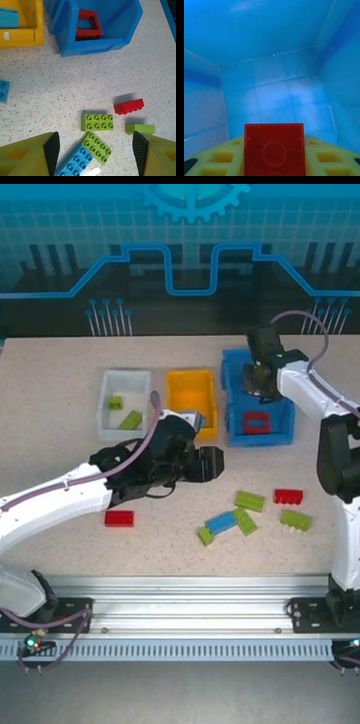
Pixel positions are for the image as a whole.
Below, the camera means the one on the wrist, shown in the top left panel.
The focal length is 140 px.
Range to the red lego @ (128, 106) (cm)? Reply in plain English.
Around 30.2 centimetres.
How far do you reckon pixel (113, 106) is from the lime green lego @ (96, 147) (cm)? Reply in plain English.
About 9.7 centimetres apart.
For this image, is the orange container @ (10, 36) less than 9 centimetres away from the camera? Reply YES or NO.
NO.
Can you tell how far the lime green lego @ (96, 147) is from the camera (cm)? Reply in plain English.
About 27.0 centimetres.
